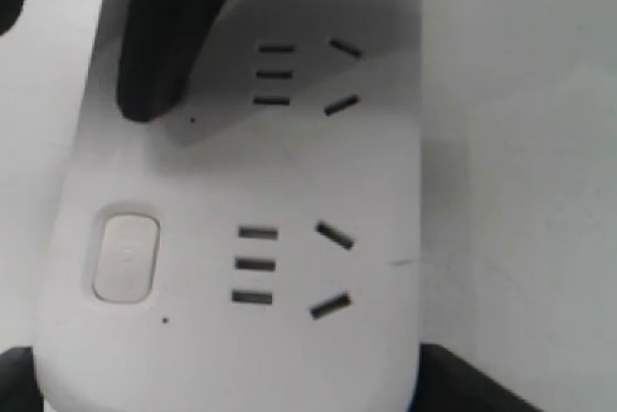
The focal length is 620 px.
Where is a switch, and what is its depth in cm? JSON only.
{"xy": [122, 281], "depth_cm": 11.6}
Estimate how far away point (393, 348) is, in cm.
10.7
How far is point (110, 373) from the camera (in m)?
0.111
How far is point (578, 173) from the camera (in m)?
0.148
